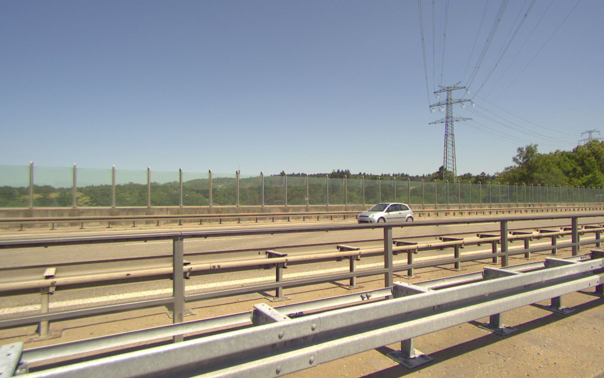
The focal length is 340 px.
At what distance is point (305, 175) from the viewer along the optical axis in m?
28.0

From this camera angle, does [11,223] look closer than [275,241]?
No

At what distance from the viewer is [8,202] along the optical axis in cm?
1802

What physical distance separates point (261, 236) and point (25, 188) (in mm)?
14129

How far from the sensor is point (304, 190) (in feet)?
92.4

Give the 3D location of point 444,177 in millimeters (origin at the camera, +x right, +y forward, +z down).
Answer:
(15556, 37736, -1183)

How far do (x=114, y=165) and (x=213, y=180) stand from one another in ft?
20.4

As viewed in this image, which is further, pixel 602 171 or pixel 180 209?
pixel 602 171

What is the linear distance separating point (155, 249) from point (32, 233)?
992 centimetres

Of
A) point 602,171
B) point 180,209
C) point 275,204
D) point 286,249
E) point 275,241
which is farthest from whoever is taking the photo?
point 602,171

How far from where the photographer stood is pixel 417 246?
6.18 metres

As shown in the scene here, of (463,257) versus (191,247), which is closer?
(463,257)

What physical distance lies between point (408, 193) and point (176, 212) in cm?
2263

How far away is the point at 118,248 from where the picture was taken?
10.3 metres

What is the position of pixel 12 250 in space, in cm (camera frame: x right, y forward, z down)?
(-849, 985, 175)

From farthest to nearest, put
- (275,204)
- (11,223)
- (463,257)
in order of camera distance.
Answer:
1. (275,204)
2. (11,223)
3. (463,257)

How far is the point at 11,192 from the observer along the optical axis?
18121 mm

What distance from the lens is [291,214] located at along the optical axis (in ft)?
89.1

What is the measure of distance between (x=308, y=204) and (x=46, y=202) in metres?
17.4

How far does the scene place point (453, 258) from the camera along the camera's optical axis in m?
7.88

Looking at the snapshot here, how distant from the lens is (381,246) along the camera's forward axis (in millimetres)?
5692

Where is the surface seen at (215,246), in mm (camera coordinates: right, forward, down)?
(-2747, 10853, 1742)

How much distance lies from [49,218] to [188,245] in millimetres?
11843
